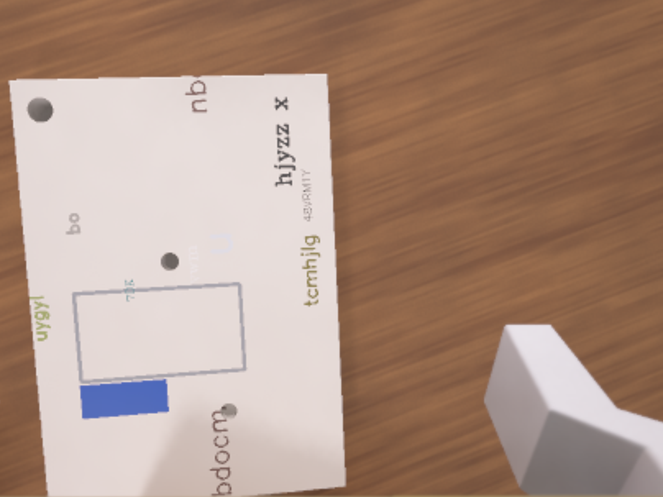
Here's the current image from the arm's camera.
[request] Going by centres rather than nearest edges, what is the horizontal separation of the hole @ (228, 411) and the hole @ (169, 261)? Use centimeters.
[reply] ~7 centimeters
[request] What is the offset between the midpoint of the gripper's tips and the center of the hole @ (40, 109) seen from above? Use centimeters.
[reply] ~11 centimeters
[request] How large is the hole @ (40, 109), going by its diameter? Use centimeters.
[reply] ~1 centimeter
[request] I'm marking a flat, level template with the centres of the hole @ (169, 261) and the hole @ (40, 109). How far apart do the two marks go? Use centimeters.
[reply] ~8 centimeters
